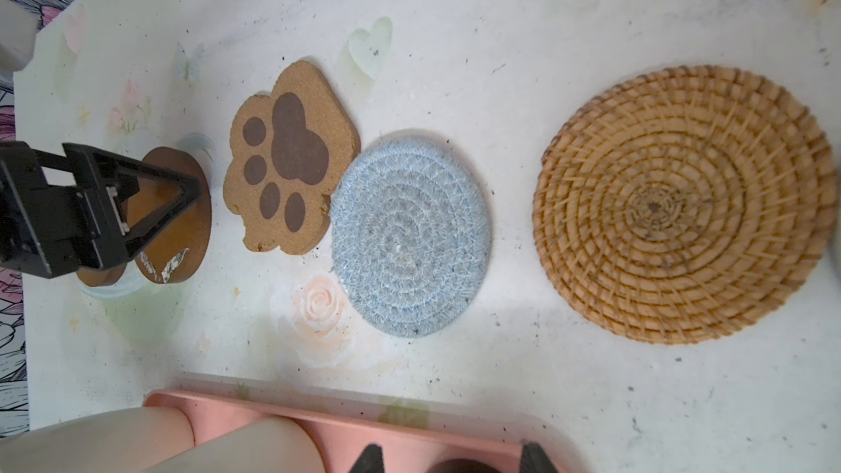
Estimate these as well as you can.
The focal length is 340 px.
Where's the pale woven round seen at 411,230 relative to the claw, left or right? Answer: Left, no doubt.
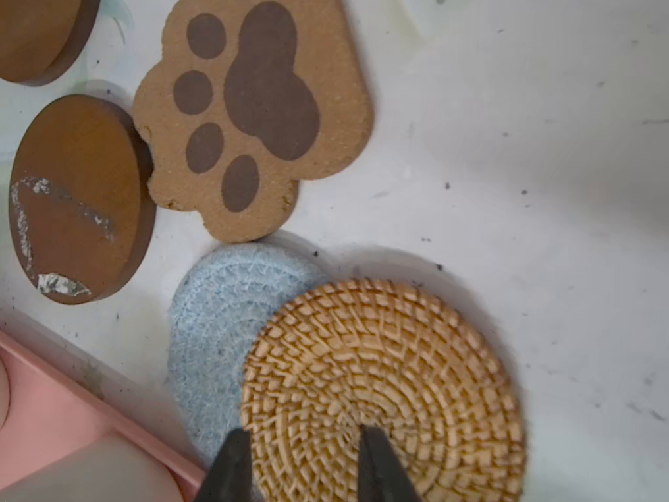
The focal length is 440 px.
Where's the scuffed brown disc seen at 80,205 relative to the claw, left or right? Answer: Left, no doubt.
